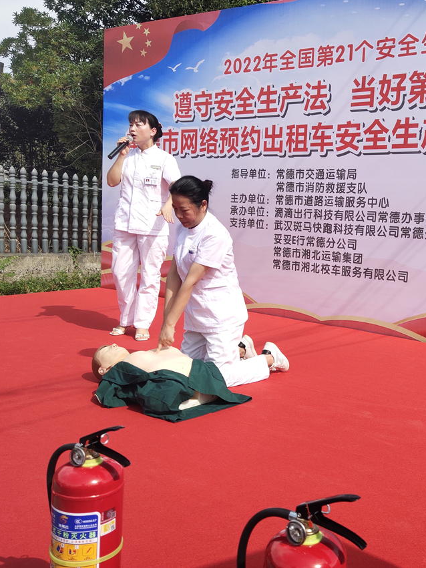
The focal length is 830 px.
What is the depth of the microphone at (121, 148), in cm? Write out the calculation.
Edge pixels: (108, 158), (131, 136)
Physical size across the line of sight ≈ 22.0 cm
Apparent size = √((131 - 108)² + (158 - 136)²) = 32 px
Distance = focal length · physical size / apparent size = 830 · 22.0 / 32 = 570.6 cm
